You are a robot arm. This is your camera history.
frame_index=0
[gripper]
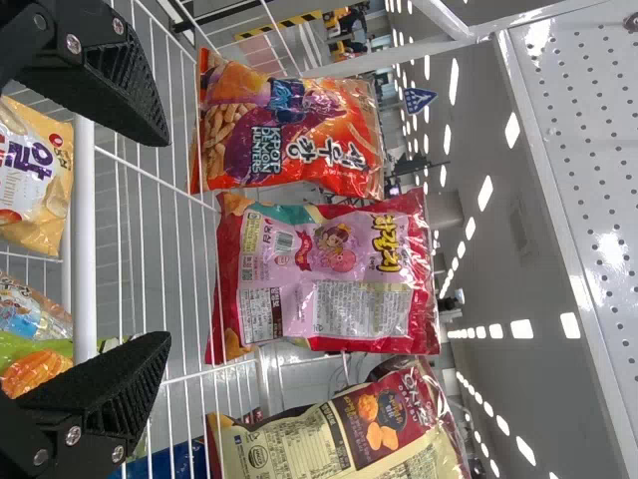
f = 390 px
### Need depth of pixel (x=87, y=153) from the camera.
~249mm

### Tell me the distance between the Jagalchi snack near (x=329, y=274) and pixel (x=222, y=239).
~114mm

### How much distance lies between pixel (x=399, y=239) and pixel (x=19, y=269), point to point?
~483mm

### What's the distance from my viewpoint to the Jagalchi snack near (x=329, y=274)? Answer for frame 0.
~394mm

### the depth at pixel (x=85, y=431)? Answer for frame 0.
~82mm

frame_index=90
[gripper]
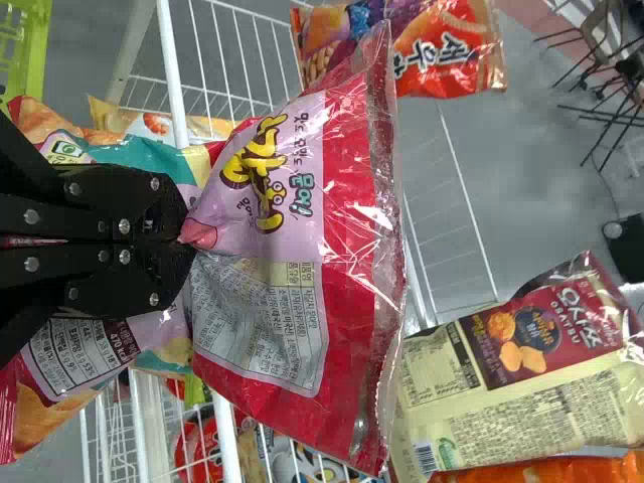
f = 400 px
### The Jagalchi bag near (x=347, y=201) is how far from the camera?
~146mm

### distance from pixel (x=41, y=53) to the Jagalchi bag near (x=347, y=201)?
~373mm

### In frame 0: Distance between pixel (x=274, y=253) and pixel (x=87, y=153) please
~186mm

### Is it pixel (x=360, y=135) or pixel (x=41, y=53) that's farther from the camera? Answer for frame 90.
Pixel (x=41, y=53)

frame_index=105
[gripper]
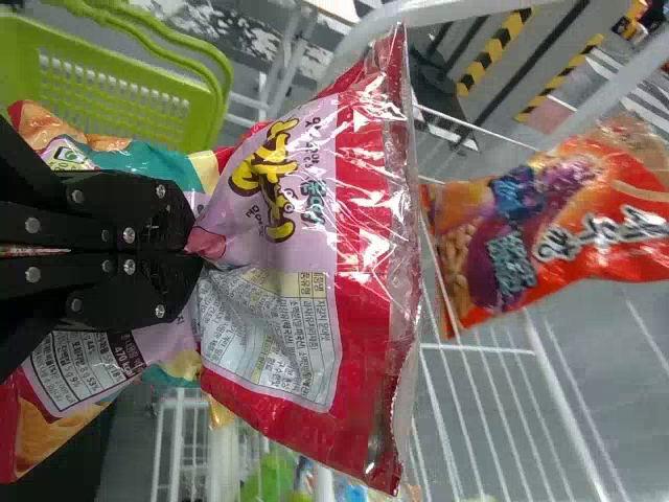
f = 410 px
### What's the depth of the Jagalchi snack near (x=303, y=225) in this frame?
~140mm

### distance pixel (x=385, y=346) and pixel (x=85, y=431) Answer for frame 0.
~349mm

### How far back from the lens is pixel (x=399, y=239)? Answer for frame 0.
~404mm

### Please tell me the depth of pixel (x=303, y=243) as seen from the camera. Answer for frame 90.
~142mm

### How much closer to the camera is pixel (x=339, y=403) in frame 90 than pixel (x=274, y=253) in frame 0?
247mm

